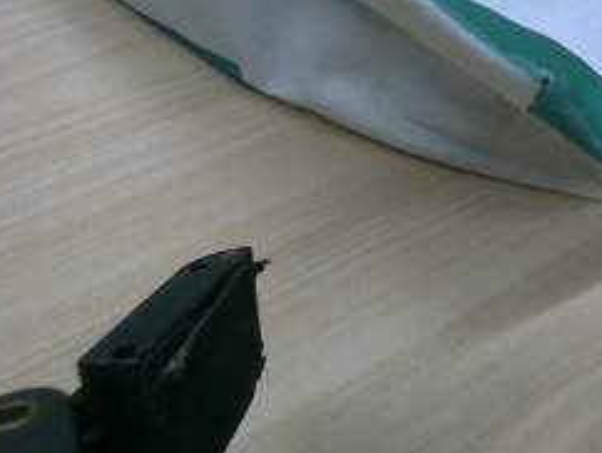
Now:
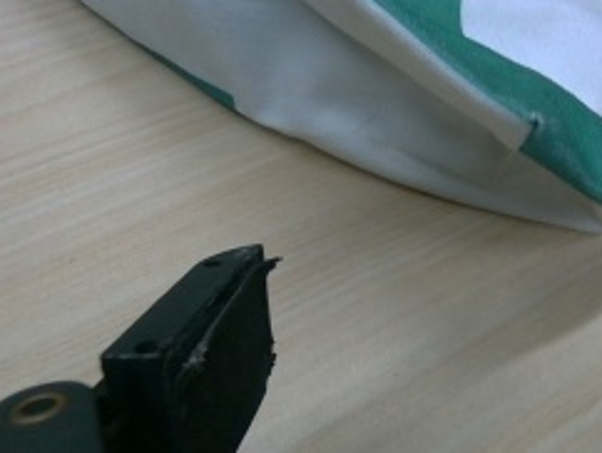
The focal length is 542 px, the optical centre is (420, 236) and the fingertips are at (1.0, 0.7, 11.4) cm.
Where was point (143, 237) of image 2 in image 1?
[153, 205]
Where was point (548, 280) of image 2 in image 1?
[554, 245]
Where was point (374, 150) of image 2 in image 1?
[381, 118]
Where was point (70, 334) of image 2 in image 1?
[84, 299]
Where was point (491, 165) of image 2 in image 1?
[498, 132]
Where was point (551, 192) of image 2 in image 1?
[558, 158]
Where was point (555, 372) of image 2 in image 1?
[562, 333]
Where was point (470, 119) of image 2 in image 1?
[479, 81]
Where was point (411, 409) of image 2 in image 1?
[421, 369]
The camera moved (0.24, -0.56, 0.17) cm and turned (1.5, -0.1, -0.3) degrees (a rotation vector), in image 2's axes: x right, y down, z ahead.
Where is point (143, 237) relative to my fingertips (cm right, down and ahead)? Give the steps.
Same point in image 1: (153, 205)
Lens distortion: small
Corrected for the turn = (153, 205) rotated by (-1.5, 0.1, 0.3) degrees = (155, 218)
Parallax in y = 218 − 237 = -19 px
Pixels from centre = 218 − 236 = -18 px
Depth = (focal length × move down − pixels from centre × move ahead) ÷ parallax = (542 × (-0.56) − (-18) × 0.17) ÷ (-19) = (-303.52 − (-3.06)) ÷ (-19) = -300.46 ÷ (-19) = 15.8 cm
Right of the camera = (x − centre x) × depth ÷ focal length = (143 − 420) × 15.8 ÷ 542 = -8.1 cm
Down from the camera = (y − centre y) × depth ÷ focal length = (237 − 236) × 15.8 ÷ 542 = 0.0 cm
Offset = (right, down, depth) − fingertips = (-8.1, 0.0, 15.8) − (1.0, 0.7, 11.4) = (-9.1, -0.7, 4.4) cm
Between the fingers? no
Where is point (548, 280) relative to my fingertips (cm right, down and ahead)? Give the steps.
Same point in image 1: (554, 245)
Lens distortion: small
Corrected for the turn = (554, 245) rotated by (-1.5, 0.1, 0.3) degrees = (555, 260)
Parallax in y = 260 − 280 = -20 px
Pixels from centre = 260 − 236 = 24 px
Depth = (focal length × move down − pixels from centre × move ahead) ÷ parallax = (542 × (-0.56) − 24 × 0.17) ÷ (-20) = (-303.52 − 4.08) ÷ (-20) = -307.6 ÷ (-20) = 15.4 cm
Right of the camera = (x − centre x) × depth ÷ focal length = (548 − 420) × 15.4 ÷ 542 = 3.6 cm
Down from the camera = (y − centre y) × depth ÷ focal length = (280 − 236) × 15.4 ÷ 542 = 1.3 cm
Offset = (right, down, depth) − fingertips = (3.6, 1.3, 15.4) − (1.0, 0.7, 11.4) = (2.6, 0.6, 4.0) cm
Between the fingers? no
